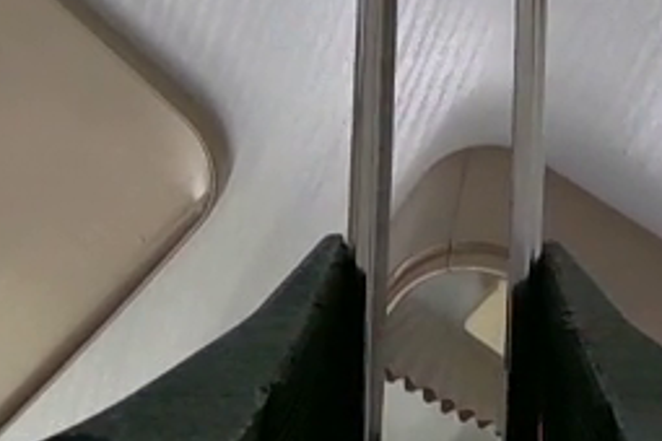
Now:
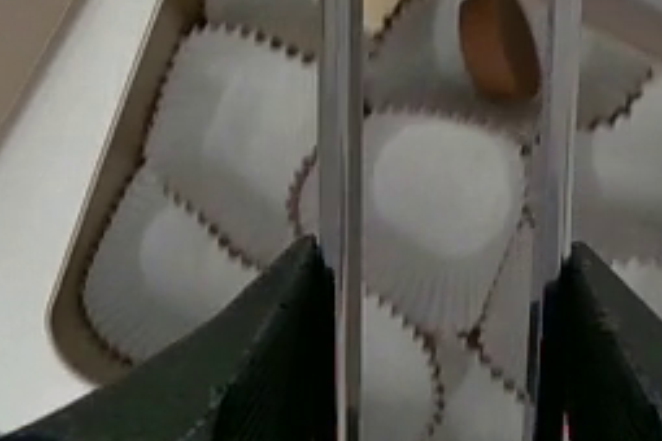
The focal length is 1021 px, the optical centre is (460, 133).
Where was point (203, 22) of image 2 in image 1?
hidden
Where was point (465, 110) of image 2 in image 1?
out of view
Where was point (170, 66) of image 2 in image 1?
hidden
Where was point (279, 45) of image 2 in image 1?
[425, 393]
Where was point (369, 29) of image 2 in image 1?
hidden
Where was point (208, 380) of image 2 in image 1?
on the gripper
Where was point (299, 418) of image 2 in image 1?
on the gripper
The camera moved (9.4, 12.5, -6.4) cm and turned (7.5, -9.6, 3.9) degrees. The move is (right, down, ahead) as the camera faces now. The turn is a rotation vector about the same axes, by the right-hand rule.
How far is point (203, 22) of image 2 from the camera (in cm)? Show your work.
Same point in image 1: hidden, so can't triangulate
Estimated depth ~ 32.0 cm
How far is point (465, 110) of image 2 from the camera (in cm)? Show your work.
Same point in image 1: out of view, so can't triangulate
Estimated depth ~ 30.6 cm
